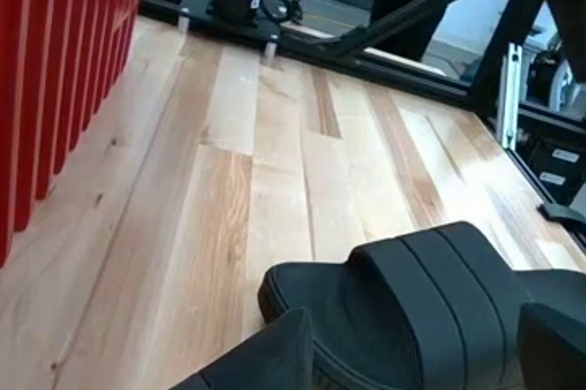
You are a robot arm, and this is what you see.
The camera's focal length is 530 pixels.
The gap between the jaw tips and the slide seen at (416, 324) is about 15.7 centimetres.
